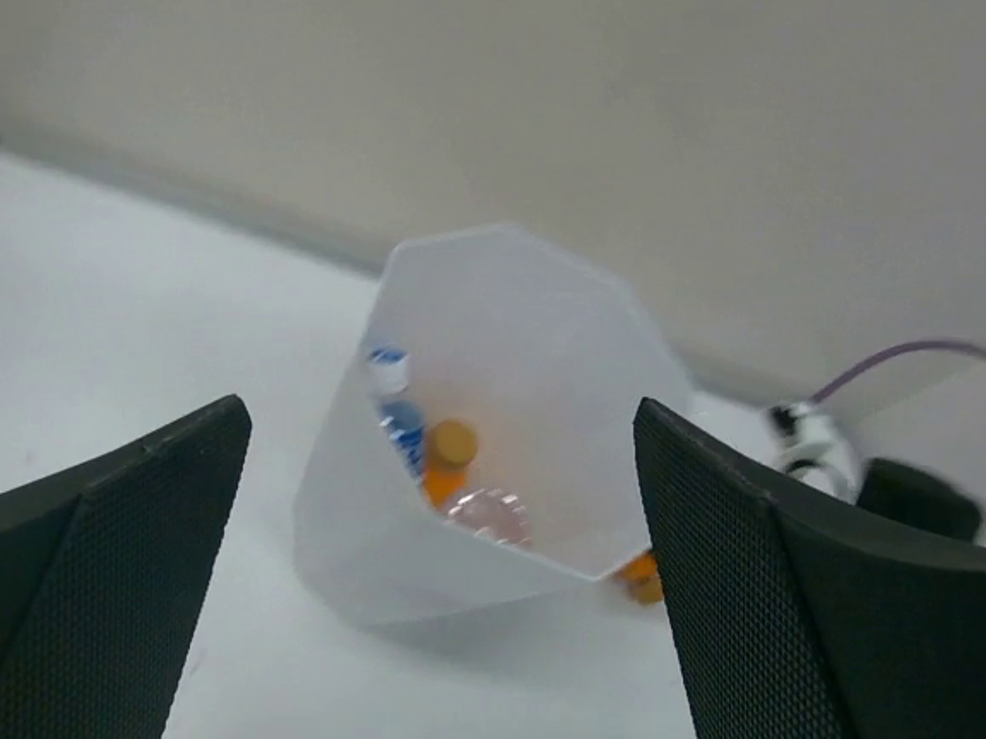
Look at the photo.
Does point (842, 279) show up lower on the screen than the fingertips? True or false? False.
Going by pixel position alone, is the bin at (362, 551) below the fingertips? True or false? True.
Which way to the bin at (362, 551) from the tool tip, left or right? Easy: left.
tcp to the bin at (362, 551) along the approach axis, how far Around 7 centimetres to go.
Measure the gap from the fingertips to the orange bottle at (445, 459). The fingertips are 38 centimetres from the orange bottle at (445, 459).
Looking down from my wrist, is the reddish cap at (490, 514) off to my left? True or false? false
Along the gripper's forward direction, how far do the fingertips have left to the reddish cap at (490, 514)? 15 centimetres forward.
